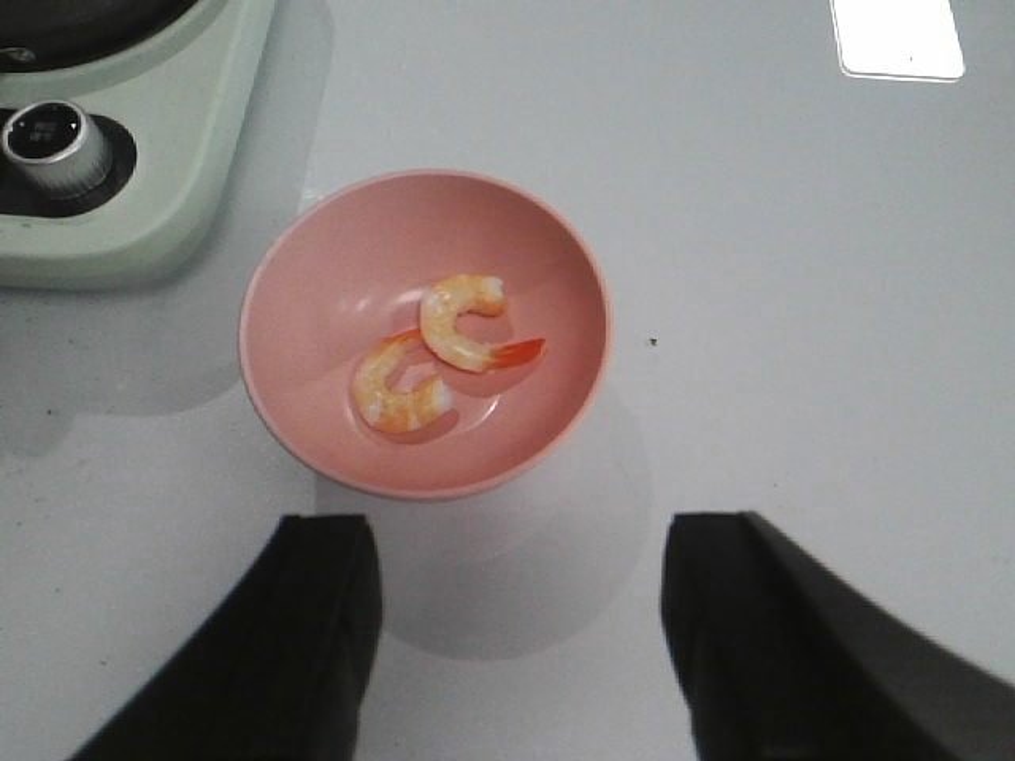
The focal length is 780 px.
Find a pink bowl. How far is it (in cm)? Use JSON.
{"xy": [337, 286], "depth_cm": 31.7}
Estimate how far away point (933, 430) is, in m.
0.330
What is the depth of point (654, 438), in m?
0.326
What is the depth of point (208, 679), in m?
0.080
